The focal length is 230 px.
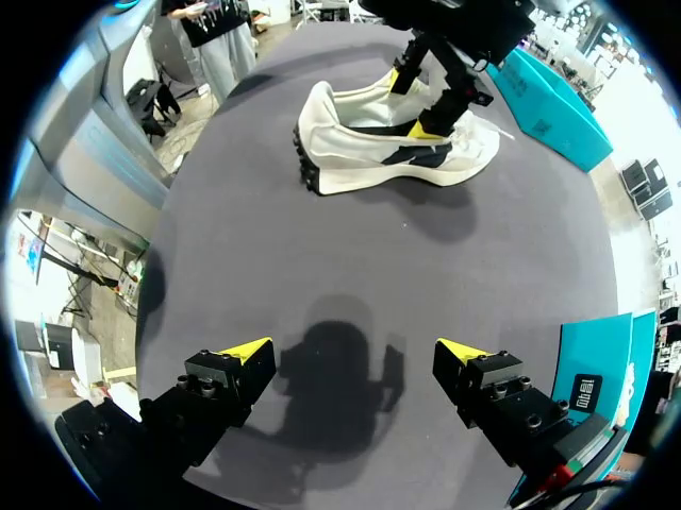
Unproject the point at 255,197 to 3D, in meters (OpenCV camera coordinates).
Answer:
(-0.125, -0.081, 0.255)

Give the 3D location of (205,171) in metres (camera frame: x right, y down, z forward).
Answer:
(-0.226, -0.136, 0.264)

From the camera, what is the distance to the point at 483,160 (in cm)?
24.5

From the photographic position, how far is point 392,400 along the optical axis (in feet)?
0.668

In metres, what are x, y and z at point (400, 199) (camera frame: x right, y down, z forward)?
(0.056, -0.076, 0.263)

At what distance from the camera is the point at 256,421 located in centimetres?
18.7

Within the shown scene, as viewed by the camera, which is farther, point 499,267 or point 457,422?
point 499,267

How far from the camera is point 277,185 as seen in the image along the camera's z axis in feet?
0.854

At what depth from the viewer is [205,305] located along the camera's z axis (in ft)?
0.714

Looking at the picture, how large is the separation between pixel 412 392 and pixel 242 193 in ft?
1.031

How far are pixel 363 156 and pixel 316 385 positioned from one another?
239mm

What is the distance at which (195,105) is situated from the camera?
134.6cm

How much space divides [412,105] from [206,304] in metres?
0.346

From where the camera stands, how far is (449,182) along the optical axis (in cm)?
26.3

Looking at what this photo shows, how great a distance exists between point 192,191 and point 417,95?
335 mm

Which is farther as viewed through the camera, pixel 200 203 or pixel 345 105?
pixel 200 203

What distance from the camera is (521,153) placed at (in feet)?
1.017

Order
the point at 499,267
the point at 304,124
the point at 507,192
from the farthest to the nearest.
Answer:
the point at 507,192 → the point at 499,267 → the point at 304,124

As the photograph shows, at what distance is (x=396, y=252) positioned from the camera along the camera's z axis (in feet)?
0.804

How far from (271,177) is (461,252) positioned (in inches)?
10.09

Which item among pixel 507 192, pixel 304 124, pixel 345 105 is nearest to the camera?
pixel 304 124

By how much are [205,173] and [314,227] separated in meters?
0.202

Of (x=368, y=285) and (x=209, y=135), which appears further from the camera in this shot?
(x=209, y=135)
